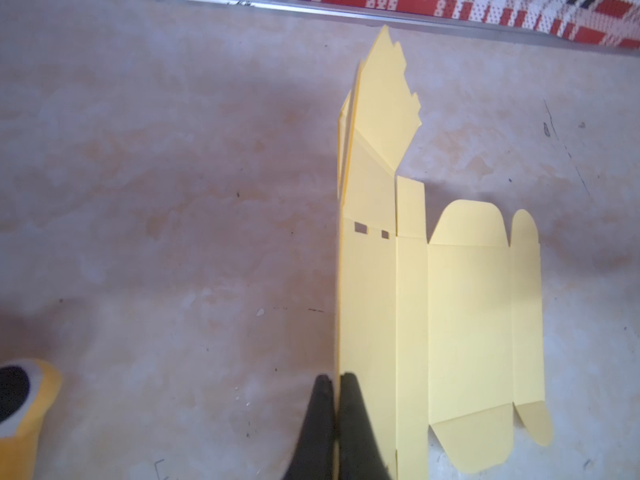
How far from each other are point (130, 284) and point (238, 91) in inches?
7.74

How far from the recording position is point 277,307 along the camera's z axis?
23.5 cm

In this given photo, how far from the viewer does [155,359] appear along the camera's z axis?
21.0 centimetres

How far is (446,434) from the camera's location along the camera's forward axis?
0.230 m

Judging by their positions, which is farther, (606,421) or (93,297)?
(606,421)

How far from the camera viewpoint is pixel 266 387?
21.9cm

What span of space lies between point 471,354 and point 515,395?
0.203 ft

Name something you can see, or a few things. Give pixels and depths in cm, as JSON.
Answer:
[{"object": "sheet", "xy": [469, 324], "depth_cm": 25.5}]

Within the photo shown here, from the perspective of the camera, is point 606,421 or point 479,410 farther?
point 606,421

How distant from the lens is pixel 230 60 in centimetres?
29.0

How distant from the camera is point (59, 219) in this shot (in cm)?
22.3

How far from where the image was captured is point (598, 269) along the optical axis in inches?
12.40

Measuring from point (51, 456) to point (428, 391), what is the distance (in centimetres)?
27.0

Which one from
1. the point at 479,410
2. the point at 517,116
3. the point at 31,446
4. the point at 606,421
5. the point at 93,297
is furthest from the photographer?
the point at 517,116

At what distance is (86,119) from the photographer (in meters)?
0.246

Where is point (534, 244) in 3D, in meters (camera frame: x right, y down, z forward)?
(0.249, 0.004, 0.299)

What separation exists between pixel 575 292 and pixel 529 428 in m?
0.157

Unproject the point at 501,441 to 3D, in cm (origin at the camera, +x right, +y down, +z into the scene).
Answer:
(16.6, 17.1, 23.9)
